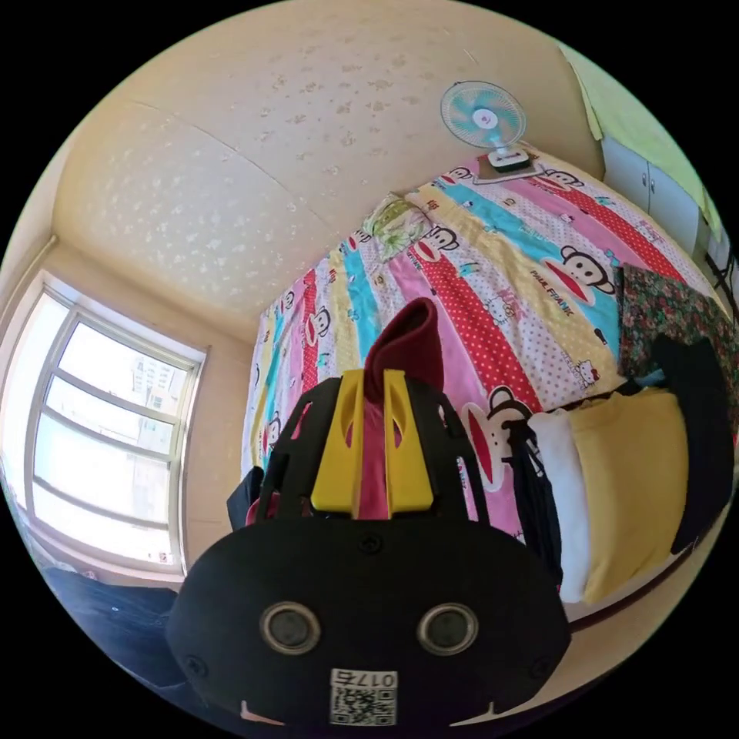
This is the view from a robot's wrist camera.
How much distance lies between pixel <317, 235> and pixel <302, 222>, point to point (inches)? 5 inches
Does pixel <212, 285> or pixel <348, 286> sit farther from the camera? Pixel <212, 285>
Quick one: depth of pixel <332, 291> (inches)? 38 inches
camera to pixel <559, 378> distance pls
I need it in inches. 13 inches
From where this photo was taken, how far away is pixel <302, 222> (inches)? 39 inches
